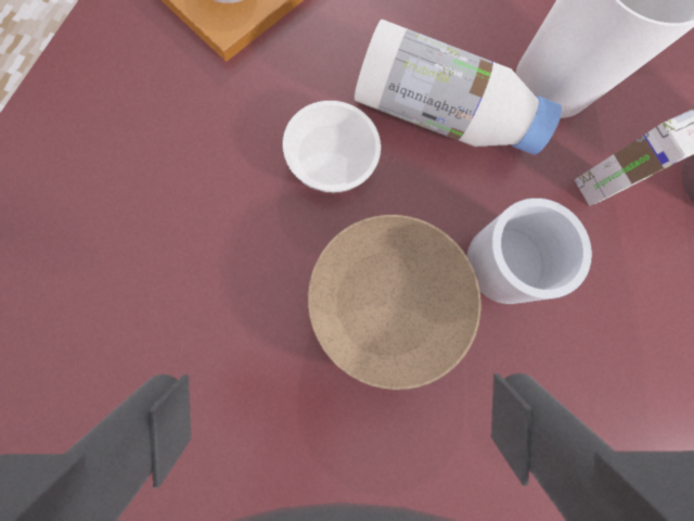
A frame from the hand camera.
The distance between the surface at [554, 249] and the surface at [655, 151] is 66 millimetres.
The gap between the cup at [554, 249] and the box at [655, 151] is 42 millimetres.
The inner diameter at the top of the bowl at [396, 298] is 87 millimetres.
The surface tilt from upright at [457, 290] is 44 degrees.
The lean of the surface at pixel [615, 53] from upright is 3 degrees.
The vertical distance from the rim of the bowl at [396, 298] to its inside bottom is 22 millimetres.
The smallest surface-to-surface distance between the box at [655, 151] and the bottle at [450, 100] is 34 millimetres.
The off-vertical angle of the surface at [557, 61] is 4 degrees.
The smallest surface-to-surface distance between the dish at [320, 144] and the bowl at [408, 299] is 22 millimetres.
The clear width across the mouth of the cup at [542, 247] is 43 millimetres.
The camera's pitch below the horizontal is 77 degrees.
